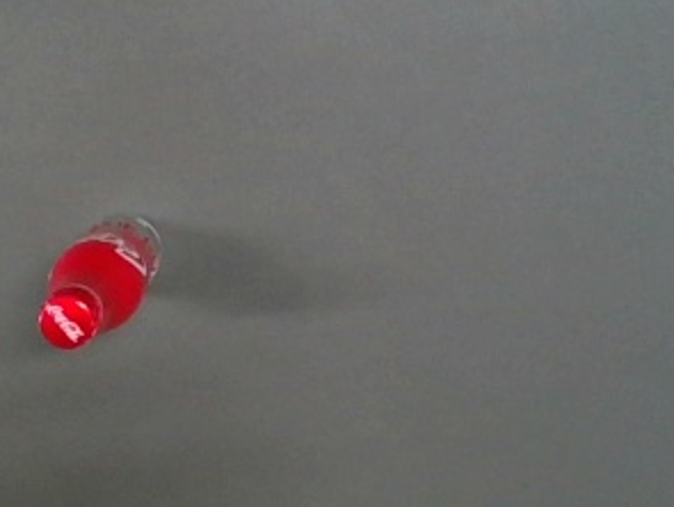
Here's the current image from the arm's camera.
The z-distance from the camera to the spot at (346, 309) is 61.7 centimeters.
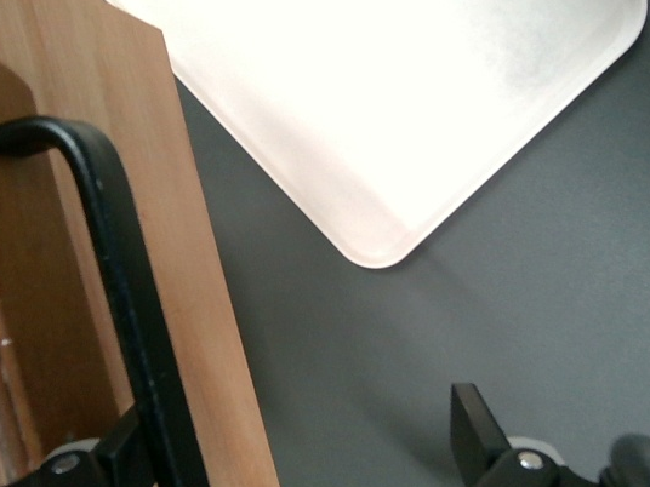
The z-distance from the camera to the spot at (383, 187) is 36.3 centimeters.
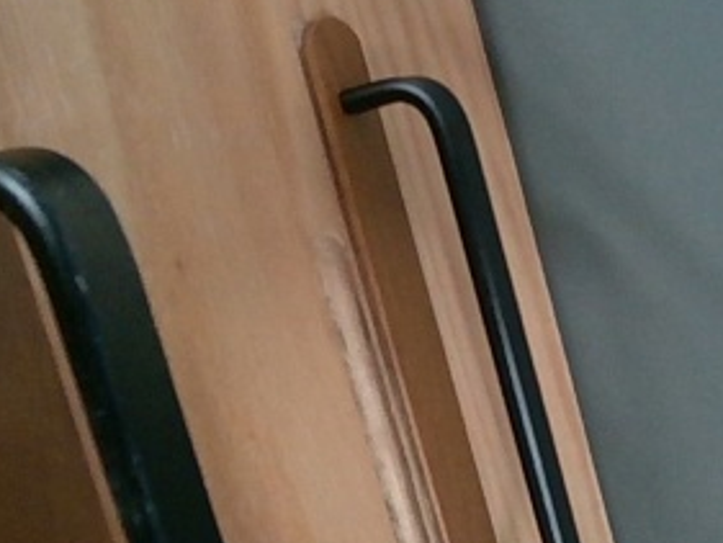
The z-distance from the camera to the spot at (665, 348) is 39.2 centimeters.
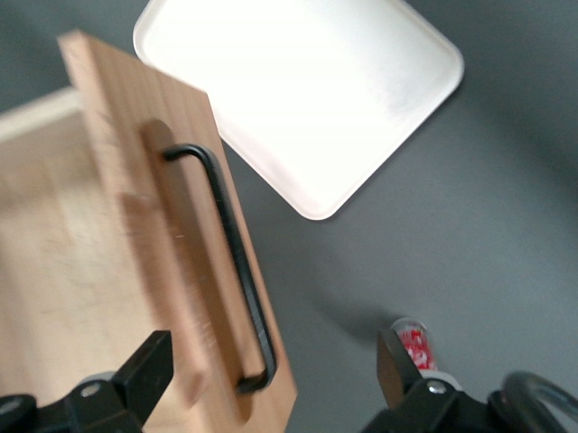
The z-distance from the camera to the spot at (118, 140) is 18.3 centimeters.
